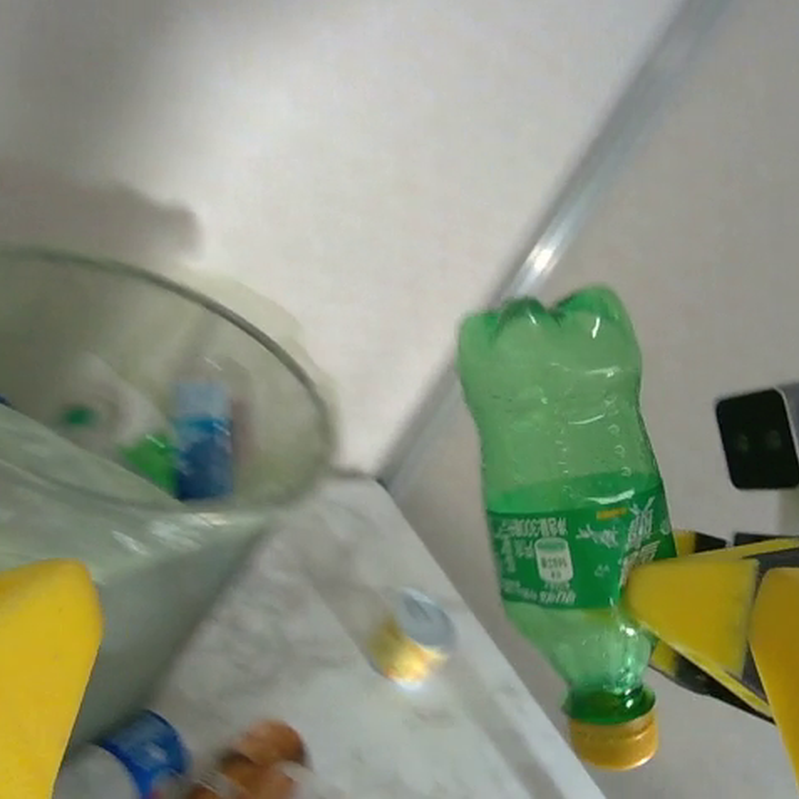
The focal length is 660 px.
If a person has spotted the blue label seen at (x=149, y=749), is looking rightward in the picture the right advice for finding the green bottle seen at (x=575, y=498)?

yes

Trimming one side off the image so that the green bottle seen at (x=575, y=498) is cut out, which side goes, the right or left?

right

